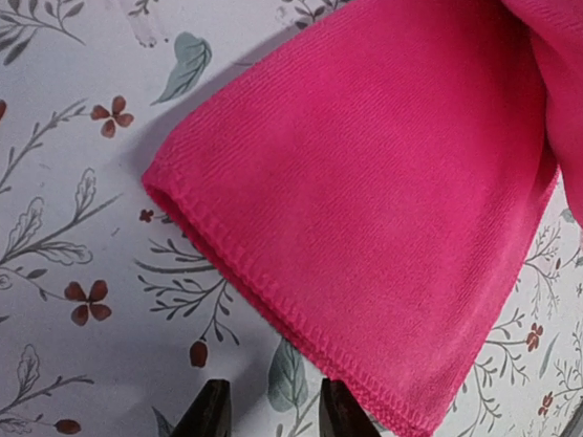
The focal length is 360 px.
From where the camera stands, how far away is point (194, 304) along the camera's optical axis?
0.100 meters

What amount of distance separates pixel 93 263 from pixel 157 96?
53 millimetres

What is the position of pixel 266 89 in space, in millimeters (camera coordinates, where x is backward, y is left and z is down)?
(-100, 7, -38)

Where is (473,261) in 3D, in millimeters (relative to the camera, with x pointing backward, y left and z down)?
(-134, -75, 18)

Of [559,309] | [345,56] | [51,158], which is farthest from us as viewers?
[559,309]

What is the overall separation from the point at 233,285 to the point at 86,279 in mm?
42

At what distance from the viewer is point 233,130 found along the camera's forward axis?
9.4 cm

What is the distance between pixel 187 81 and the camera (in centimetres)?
10.2

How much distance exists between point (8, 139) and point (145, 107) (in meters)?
0.044

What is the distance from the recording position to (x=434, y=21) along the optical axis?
0.136 meters

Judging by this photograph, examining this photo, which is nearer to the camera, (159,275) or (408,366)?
(159,275)

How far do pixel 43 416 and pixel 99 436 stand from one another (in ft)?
0.061

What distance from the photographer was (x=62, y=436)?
0.263 feet

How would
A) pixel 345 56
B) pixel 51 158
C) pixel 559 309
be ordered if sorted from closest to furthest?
pixel 51 158
pixel 345 56
pixel 559 309

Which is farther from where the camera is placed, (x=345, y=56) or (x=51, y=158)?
(x=345, y=56)

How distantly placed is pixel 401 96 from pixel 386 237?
0.053m

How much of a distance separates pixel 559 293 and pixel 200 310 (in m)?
0.210

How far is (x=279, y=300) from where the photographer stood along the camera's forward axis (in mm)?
99

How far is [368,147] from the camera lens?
11.7 cm

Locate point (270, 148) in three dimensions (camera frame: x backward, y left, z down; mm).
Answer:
(-100, 6, -20)

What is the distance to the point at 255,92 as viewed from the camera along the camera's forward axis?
0.098 metres

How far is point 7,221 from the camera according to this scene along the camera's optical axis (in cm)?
8.0
